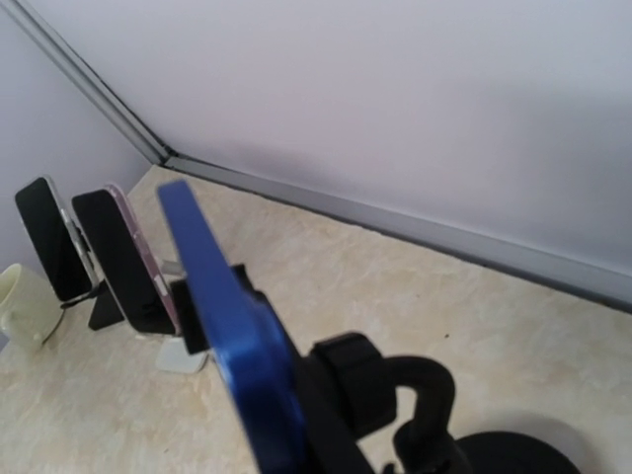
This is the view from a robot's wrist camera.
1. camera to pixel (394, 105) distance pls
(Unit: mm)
338 millimetres
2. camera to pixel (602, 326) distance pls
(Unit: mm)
292 millimetres
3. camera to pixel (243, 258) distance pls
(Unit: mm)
531 millimetres
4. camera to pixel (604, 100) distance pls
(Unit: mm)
220 millimetres
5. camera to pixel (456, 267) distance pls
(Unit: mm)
382 millimetres
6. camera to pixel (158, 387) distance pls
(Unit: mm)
475 millimetres
